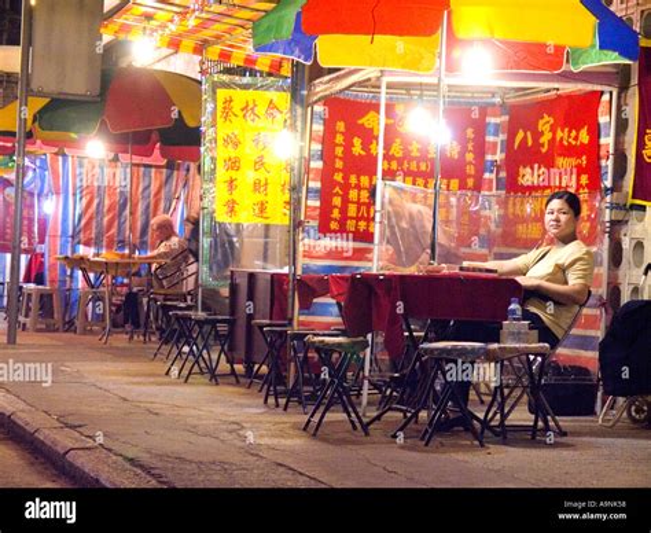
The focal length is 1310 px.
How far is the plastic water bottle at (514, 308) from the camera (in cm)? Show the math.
Endpoints: (514, 297), (514, 321)
Physical size ≈ 17.2 cm
Apparent size = 321 - 297 = 24 px
Distance from the camera = focal length · physical size / apparent size = 1310 · 17.2 / 24 = 938.8 cm
